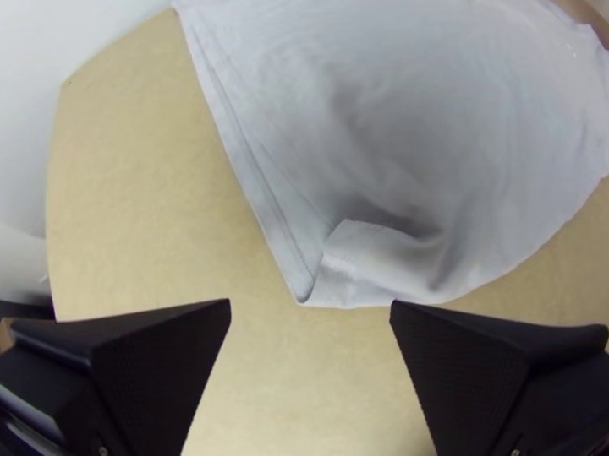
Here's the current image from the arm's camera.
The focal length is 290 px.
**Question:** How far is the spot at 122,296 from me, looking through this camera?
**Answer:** 8.0 inches.

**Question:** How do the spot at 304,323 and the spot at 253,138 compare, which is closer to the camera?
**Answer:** The spot at 304,323.

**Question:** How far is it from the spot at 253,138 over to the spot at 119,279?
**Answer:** 6.4 inches.

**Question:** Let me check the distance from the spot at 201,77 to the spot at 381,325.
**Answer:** 11.0 inches.

